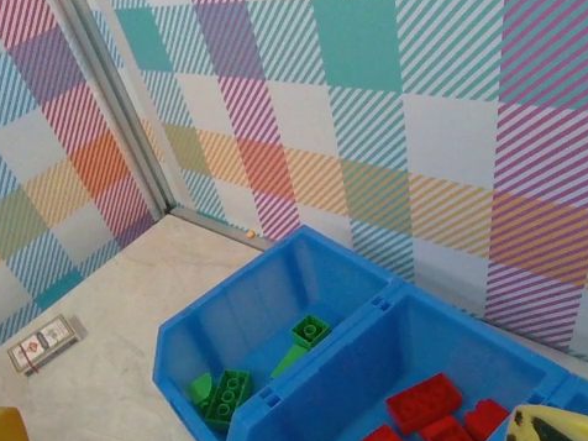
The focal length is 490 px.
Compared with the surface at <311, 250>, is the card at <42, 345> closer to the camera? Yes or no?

no

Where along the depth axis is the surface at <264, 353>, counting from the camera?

56 centimeters

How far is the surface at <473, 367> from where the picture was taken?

43 centimeters

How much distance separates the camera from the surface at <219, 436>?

49 centimeters

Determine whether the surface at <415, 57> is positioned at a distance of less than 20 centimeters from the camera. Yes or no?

no

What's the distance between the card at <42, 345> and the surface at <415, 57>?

59 centimeters

